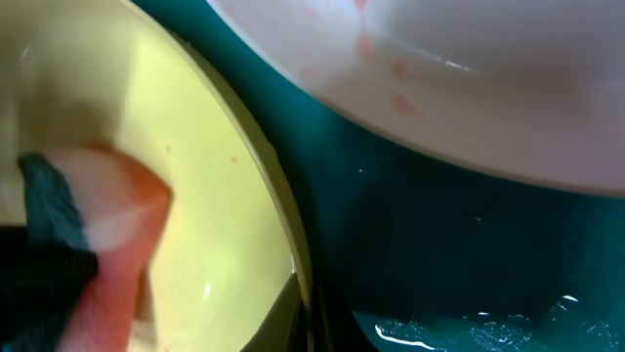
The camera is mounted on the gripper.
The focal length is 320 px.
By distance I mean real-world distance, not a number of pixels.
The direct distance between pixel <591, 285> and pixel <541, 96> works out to four centimetres.
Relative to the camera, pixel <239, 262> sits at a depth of eleven centimetres.
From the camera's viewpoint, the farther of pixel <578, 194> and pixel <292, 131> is pixel <292, 131>.
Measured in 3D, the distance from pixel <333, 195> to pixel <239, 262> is five centimetres.
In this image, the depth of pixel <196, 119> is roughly eleven centimetres.
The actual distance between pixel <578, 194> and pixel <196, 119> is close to eleven centimetres.
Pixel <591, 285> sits seven centimetres from the camera.
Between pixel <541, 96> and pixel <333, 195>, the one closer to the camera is pixel <541, 96>.
